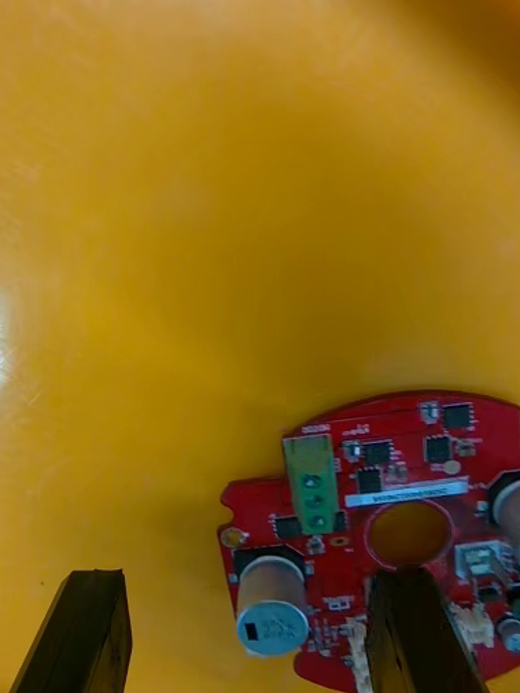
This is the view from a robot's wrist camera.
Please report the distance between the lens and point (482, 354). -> Approx. 4.5in
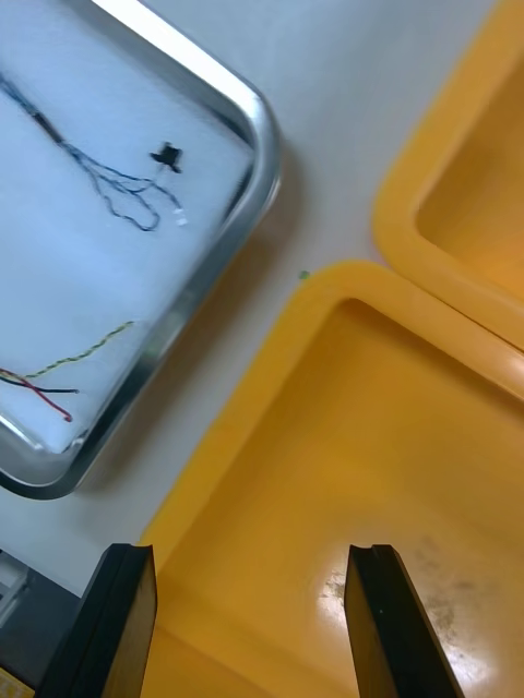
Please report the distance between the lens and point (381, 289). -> Approx. 6.3in
